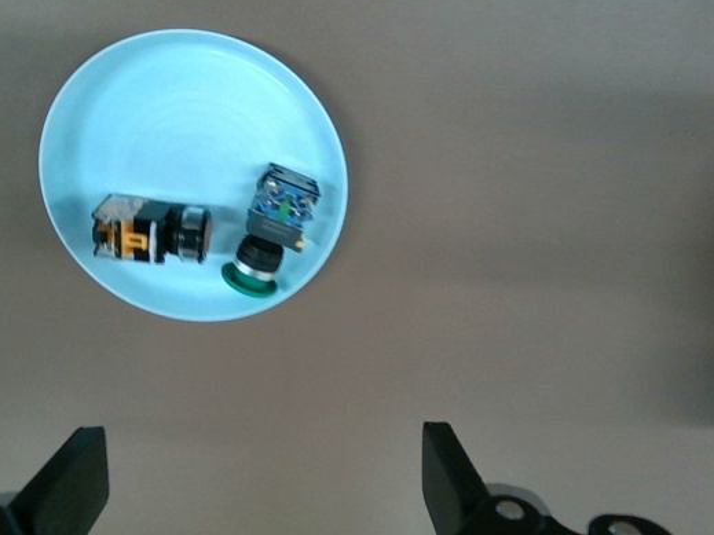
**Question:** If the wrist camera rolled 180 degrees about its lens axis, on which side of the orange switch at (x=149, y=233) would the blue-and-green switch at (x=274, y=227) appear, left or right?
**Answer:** Left.

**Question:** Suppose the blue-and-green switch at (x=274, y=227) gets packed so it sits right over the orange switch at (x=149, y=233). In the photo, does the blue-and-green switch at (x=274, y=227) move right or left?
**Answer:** Left.

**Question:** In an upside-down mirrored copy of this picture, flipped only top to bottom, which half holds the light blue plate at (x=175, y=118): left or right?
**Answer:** Left.

